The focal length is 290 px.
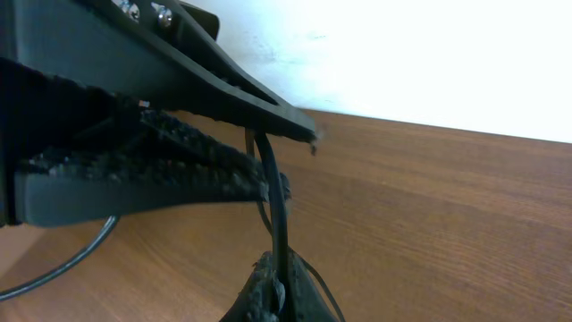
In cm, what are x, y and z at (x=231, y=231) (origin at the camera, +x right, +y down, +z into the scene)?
(-9.0, 12.4, 50.8)

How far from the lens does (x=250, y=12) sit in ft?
1.740

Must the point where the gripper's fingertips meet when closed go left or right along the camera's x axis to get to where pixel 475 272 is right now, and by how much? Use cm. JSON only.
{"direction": "right", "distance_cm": 23.7}

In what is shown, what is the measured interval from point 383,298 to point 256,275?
13.97 inches

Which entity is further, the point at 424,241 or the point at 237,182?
the point at 424,241

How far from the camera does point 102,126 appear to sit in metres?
0.099

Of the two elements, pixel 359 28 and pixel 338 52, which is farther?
pixel 338 52

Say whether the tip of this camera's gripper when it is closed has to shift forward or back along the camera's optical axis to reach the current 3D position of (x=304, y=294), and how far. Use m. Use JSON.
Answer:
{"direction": "back", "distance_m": 0.030}

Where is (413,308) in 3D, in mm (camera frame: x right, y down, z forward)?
(159, 180, 351)

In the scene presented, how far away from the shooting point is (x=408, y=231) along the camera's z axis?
412 mm

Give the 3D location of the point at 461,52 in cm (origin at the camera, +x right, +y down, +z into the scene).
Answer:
(24.9, -15.1, 40.1)

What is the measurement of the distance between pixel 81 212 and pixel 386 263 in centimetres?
39.1

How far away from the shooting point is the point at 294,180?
53.9cm

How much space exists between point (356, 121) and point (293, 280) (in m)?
0.545

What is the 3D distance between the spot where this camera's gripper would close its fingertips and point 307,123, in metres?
0.048

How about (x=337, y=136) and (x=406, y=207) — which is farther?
(x=337, y=136)

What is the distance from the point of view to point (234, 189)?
0.097 meters

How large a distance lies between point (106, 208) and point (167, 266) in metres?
0.478

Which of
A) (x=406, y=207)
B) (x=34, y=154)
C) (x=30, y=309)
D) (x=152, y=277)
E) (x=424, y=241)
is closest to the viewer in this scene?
(x=34, y=154)

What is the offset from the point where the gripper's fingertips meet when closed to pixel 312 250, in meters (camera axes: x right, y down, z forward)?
(0.044, 0.102, 0.344)

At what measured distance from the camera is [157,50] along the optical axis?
6.6 centimetres

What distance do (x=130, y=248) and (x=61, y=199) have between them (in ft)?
1.828

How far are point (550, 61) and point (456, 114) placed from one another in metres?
0.139

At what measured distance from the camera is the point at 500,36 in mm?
364

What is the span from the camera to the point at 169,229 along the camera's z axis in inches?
21.91

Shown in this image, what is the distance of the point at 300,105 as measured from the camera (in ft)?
2.194

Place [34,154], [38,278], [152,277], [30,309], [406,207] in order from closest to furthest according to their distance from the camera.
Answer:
[34,154] → [406,207] → [152,277] → [30,309] → [38,278]
